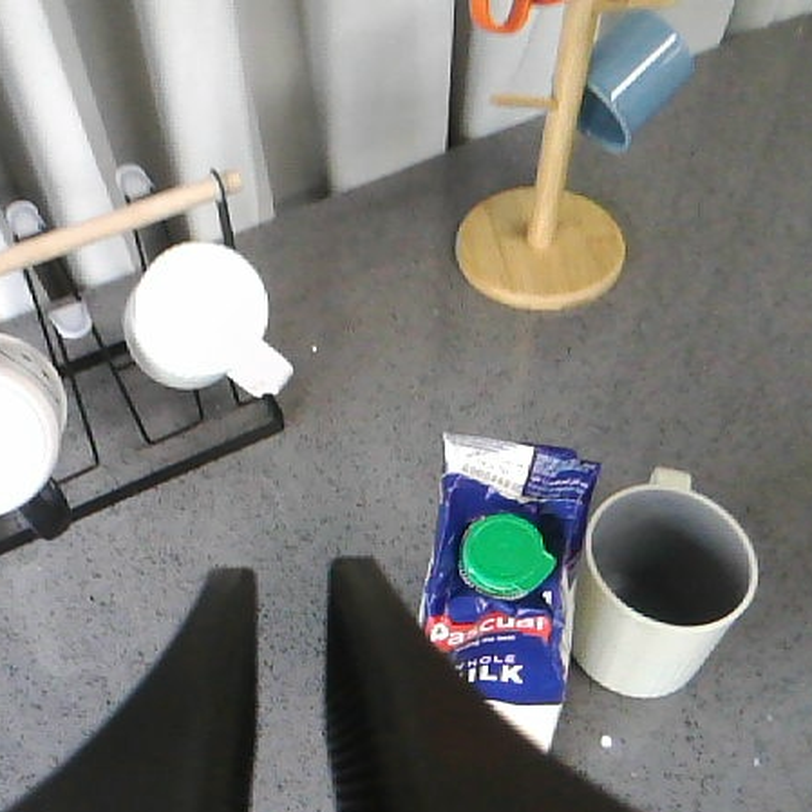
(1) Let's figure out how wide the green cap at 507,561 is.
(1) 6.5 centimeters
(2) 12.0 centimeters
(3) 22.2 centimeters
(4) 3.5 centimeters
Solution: (4) 3.5 centimeters
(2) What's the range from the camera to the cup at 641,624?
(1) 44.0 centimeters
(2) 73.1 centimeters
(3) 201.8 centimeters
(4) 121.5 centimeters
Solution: (1) 44.0 centimeters
